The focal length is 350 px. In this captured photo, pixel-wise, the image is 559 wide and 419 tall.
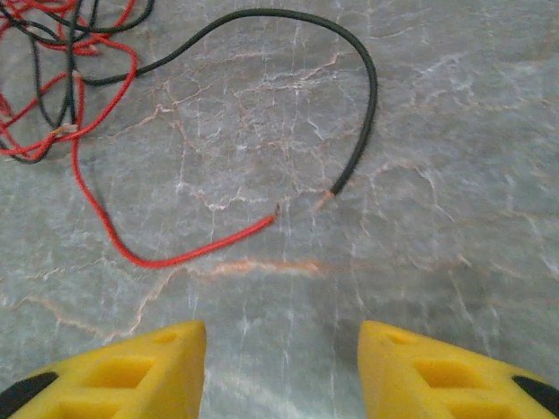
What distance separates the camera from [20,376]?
0.201 m

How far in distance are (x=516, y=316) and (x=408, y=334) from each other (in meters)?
0.052

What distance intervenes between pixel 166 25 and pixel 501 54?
185mm

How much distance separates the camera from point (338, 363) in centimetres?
12.9

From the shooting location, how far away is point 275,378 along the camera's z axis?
138 millimetres

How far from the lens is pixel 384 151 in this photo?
140 millimetres

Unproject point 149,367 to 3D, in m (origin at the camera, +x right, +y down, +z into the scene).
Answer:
(-0.025, 0.031, 0.068)

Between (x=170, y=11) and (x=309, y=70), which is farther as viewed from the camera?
(x=170, y=11)

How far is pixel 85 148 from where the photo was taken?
0.223 meters

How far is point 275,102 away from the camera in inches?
6.61

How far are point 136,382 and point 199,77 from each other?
16.4cm

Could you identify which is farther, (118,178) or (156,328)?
(118,178)

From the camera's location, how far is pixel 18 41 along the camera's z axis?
29.7 cm

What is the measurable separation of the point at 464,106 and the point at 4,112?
32.0cm

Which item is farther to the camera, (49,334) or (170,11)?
(170,11)

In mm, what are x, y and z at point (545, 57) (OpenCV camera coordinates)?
(95, -54, 123)

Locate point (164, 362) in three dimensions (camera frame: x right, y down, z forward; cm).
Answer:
(-2.2, 3.0, 6.9)

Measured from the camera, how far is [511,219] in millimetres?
116

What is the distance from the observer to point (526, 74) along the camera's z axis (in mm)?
124

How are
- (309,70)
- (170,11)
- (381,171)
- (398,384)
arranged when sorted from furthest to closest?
(170,11), (309,70), (381,171), (398,384)

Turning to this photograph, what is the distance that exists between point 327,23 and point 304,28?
0.013 m

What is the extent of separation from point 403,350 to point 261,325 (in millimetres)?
82

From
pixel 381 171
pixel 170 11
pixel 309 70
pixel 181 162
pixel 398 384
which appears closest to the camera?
pixel 398 384
